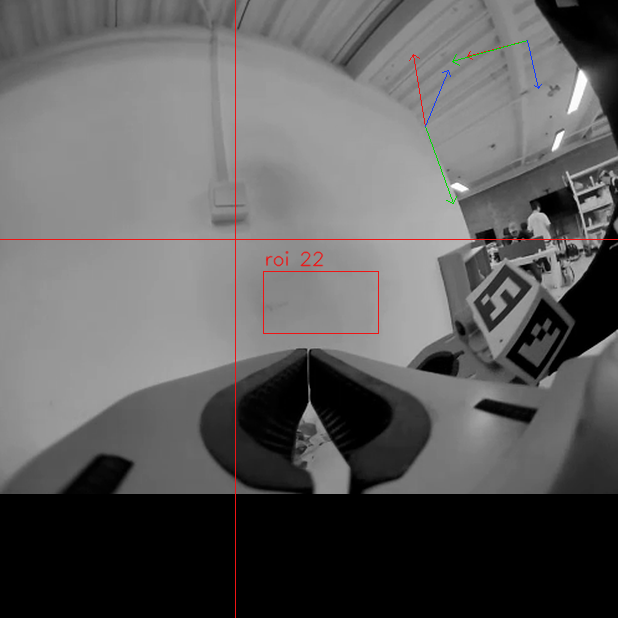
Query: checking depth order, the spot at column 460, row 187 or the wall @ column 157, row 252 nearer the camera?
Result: wall @ column 157, row 252
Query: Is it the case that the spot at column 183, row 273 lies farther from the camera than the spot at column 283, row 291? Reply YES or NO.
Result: NO.
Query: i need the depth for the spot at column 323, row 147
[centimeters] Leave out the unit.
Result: 68.0
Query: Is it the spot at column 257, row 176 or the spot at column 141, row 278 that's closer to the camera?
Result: spot at column 141, row 278
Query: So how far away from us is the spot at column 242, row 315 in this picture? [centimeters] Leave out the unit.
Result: 38.5
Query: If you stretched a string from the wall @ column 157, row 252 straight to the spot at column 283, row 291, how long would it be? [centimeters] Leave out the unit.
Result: 29.7
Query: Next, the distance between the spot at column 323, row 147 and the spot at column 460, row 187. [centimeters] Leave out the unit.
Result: 419.9
